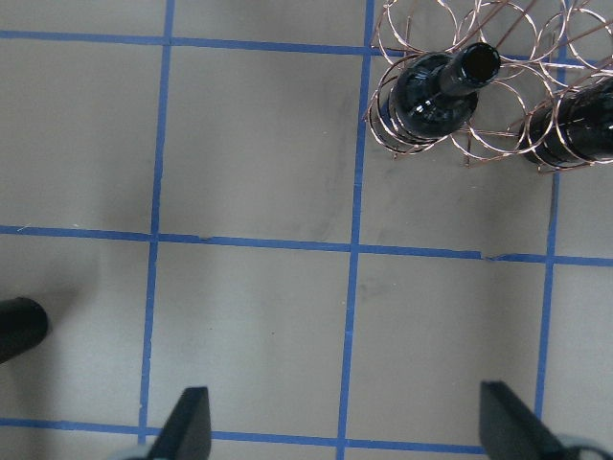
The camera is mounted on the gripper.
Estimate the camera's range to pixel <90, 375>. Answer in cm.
54 cm.
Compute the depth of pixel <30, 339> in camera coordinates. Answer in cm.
51 cm.
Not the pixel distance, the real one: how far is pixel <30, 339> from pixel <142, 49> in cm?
37 cm.
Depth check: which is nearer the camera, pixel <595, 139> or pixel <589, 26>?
Pixel <595, 139>.
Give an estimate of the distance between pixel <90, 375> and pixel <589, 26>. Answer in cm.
74 cm.
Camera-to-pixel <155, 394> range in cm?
54 cm.
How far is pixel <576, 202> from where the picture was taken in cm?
53 cm.
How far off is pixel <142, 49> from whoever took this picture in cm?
53 cm.
